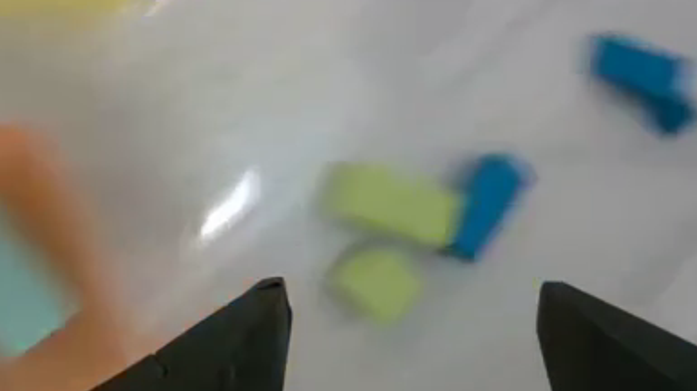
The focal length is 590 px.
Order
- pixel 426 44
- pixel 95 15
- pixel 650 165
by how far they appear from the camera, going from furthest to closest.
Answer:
pixel 650 165
pixel 426 44
pixel 95 15

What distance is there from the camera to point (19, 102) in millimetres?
255

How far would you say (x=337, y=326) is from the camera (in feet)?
1.05

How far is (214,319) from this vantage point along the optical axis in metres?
0.09

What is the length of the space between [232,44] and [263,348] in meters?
0.23

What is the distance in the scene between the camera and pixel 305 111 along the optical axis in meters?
0.31

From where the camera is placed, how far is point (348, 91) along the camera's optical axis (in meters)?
0.32

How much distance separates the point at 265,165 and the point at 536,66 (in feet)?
0.61

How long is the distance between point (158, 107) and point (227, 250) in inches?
3.01

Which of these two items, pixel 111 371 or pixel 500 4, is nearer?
pixel 111 371

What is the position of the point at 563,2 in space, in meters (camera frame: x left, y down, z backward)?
(-0.139, -0.124, -0.373)

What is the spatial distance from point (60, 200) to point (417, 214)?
0.17 m

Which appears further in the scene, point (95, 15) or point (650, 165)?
point (650, 165)

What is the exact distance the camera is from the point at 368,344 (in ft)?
1.08

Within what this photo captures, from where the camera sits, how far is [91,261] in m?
0.27

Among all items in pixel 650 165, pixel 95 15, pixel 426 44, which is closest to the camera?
pixel 95 15

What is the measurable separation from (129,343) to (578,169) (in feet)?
0.95

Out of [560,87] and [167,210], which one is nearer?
[167,210]

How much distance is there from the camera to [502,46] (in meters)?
0.36

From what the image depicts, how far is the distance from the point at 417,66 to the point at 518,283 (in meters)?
0.15

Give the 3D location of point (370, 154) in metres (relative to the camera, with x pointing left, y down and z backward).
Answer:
(-0.012, -0.022, -0.324)

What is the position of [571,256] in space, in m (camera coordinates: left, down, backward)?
(-0.149, 0.040, -0.386)

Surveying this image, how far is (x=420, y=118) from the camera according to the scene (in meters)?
0.34
